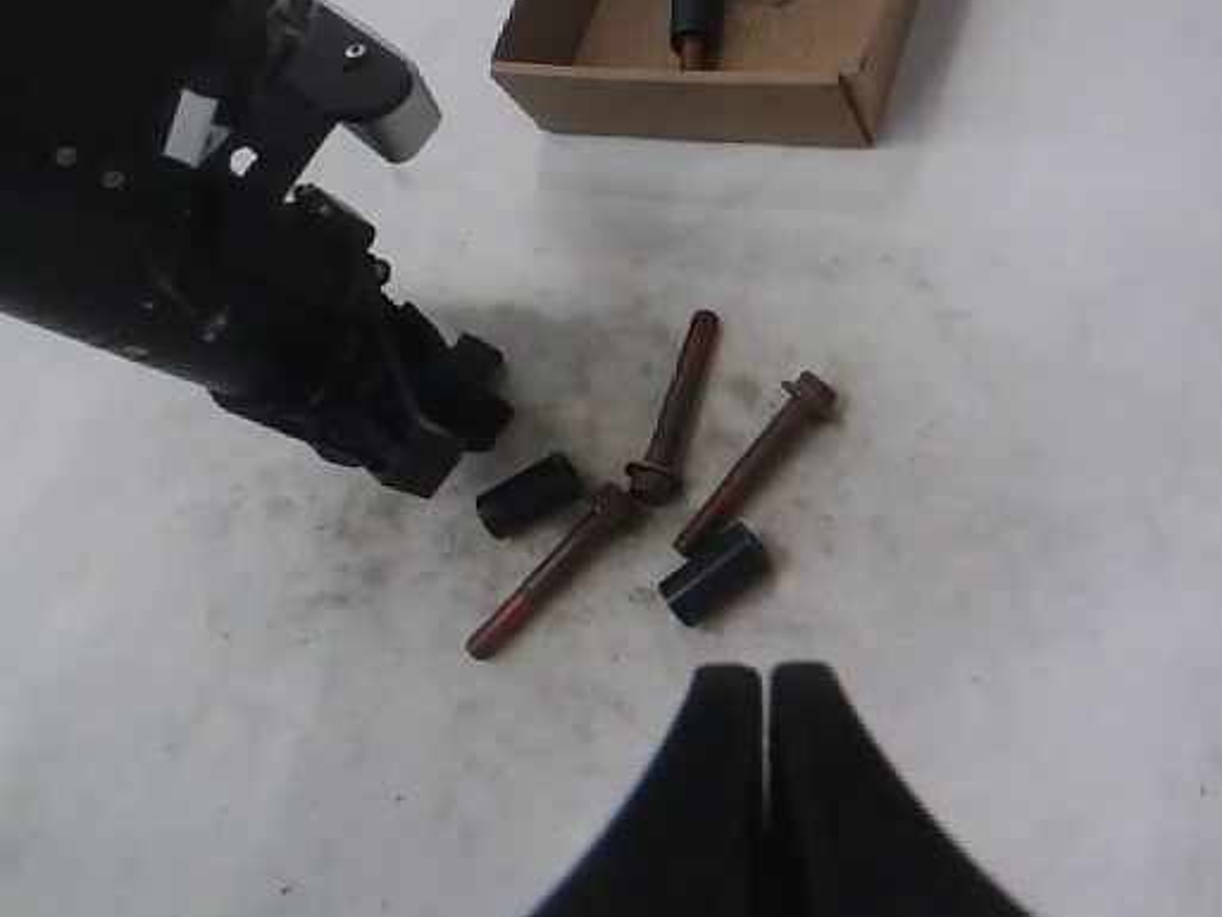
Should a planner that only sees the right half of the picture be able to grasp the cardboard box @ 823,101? Yes
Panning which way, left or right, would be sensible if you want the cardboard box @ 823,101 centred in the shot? Right
